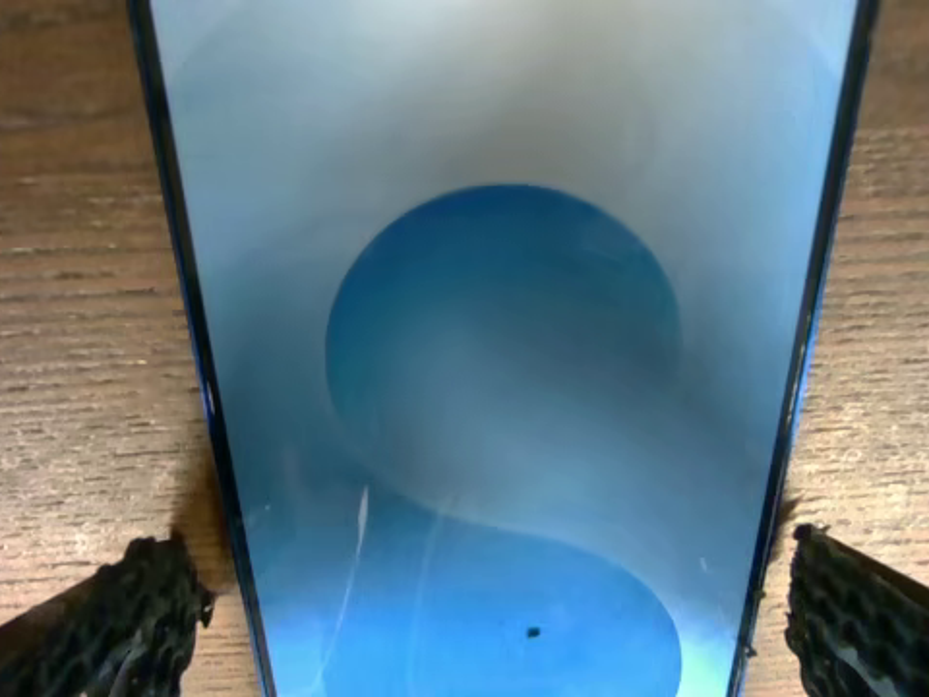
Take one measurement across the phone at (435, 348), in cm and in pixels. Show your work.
Real size ≈ 8.2 cm
Opposite edges: (196, 348), (808, 348)
Size in pixels = 808 - 196 = 612 px
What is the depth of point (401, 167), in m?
0.073
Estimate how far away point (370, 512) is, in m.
0.089
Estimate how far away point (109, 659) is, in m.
0.075
